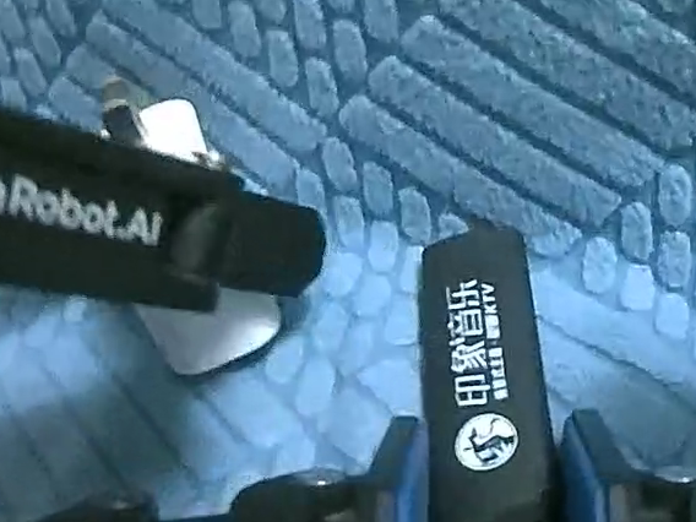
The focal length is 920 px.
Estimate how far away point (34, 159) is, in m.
0.10
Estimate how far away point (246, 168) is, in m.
0.21
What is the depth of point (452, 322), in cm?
15.7
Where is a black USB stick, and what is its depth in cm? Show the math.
Position in the image: (490, 447)
Edge pixels: (425, 416), (546, 405)
Apparent span = sqrt((546 - 425)^2 + (416 - 405)^2) = 121 px
Real span ≈ 1.9 cm
Distance from the camera = focal length * real span / apparent span = 920 * 1.9 / 121 = 14.4 cm
